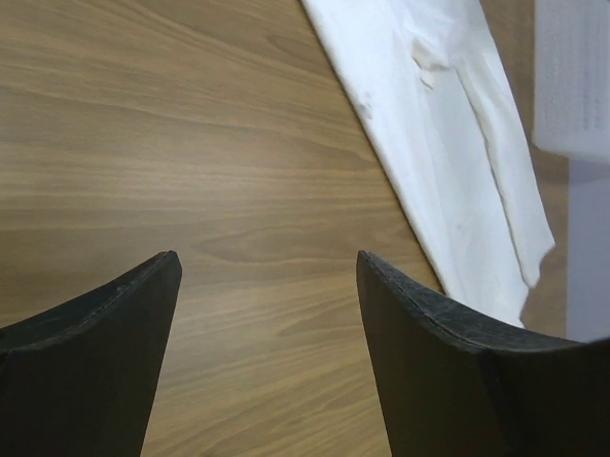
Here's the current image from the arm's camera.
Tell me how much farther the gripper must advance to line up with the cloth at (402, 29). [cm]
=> 28.9
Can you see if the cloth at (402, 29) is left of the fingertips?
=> no
